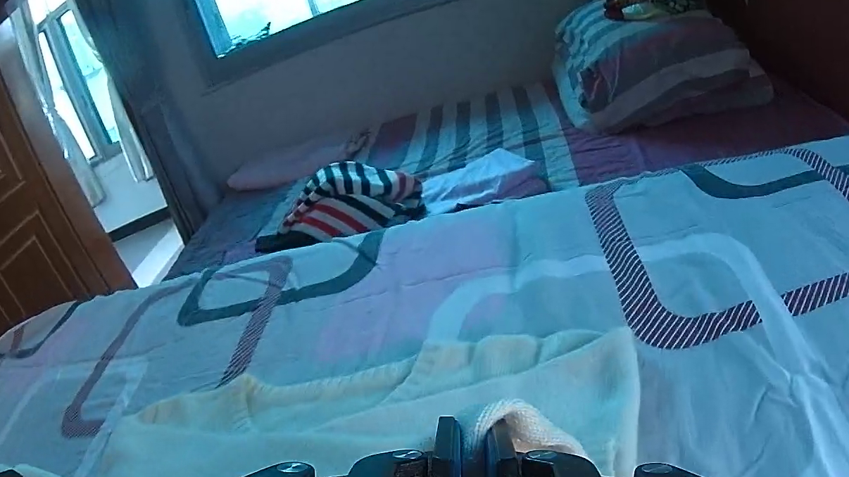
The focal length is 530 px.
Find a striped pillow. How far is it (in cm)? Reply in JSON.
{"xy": [662, 70], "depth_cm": 114.3}
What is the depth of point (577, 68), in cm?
138.2
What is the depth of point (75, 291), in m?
2.20
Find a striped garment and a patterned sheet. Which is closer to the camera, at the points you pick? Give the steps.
Striped garment: at (349, 197), depth ≈ 98.8 cm
Patterned sheet: at (830, 308), depth ≈ 28.9 cm
Depths: 28.9 < 98.8
Closer to the camera: patterned sheet
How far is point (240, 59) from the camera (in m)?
1.82
